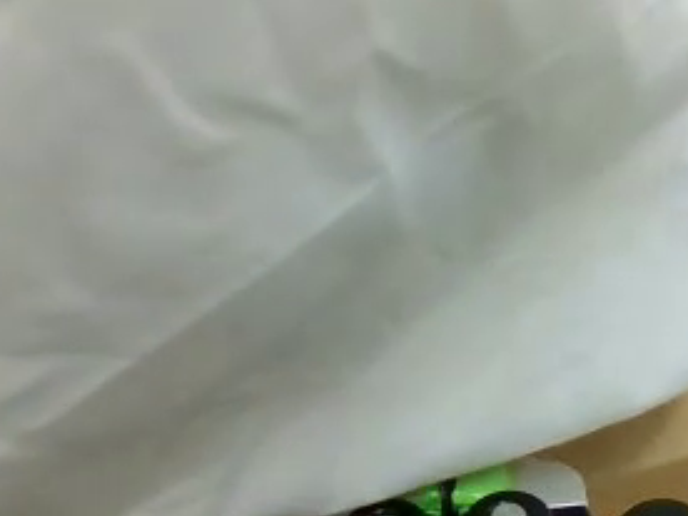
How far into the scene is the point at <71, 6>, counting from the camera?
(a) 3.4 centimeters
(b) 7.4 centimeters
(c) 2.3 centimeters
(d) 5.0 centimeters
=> b
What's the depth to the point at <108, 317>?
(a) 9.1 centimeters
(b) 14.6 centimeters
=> a
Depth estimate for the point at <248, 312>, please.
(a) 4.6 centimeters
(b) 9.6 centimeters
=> b
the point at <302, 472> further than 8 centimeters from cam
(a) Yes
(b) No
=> a
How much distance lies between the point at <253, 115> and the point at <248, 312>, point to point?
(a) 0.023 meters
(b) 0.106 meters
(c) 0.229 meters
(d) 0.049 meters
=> a
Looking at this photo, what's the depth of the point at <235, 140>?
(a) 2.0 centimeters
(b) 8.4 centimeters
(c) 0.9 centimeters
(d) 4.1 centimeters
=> b
